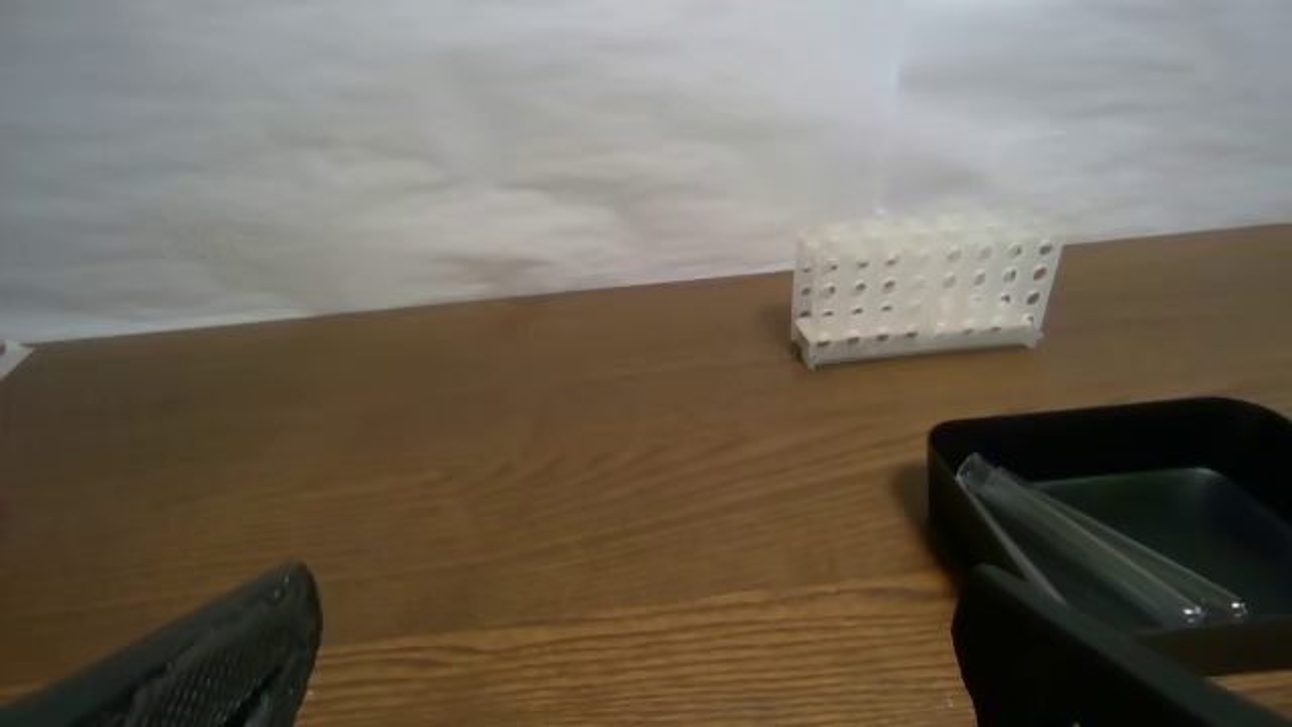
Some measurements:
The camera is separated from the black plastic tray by 36 centimetres.
